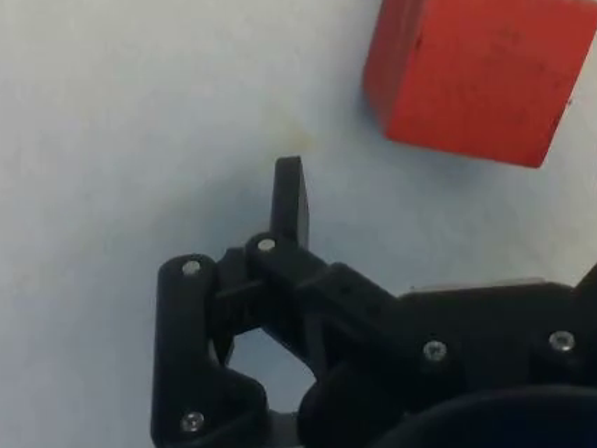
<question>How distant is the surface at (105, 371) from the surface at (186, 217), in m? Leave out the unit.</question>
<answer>0.070</answer>
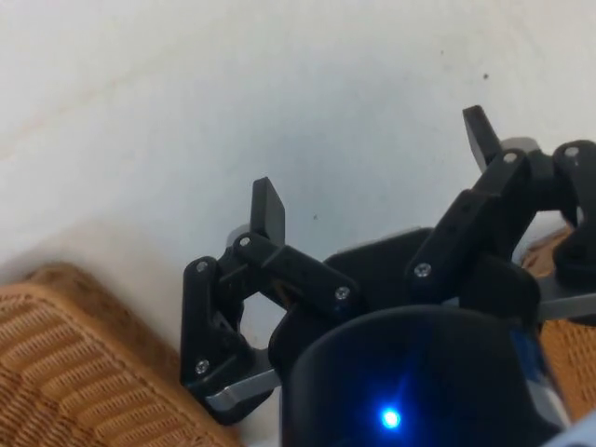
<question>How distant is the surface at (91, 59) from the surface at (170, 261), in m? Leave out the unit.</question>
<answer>0.166</answer>
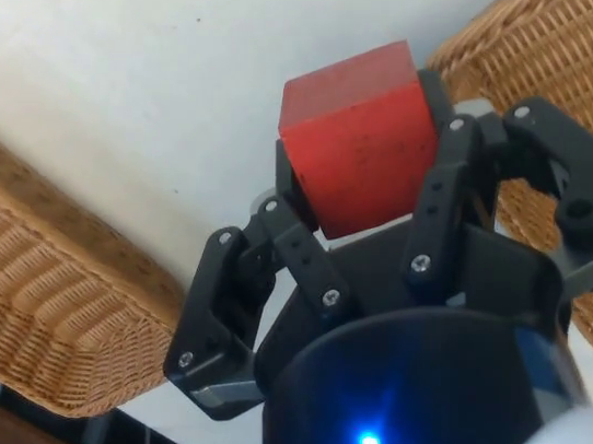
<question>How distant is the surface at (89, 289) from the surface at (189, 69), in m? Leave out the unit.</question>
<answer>0.242</answer>
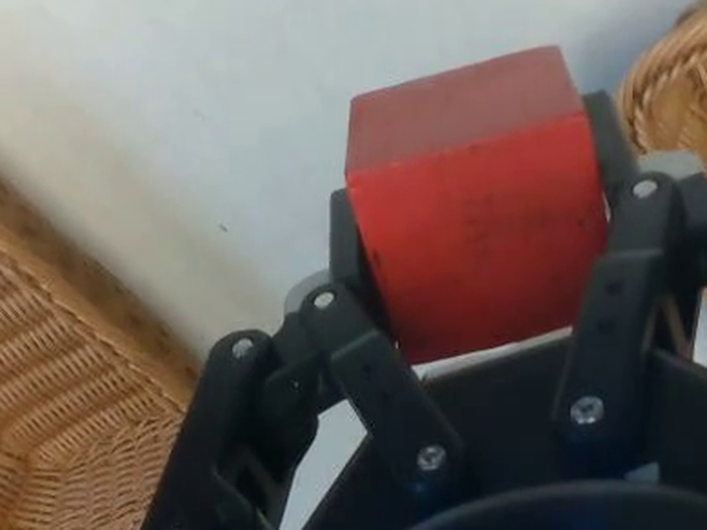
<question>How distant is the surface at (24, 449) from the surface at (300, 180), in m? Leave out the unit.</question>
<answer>0.272</answer>
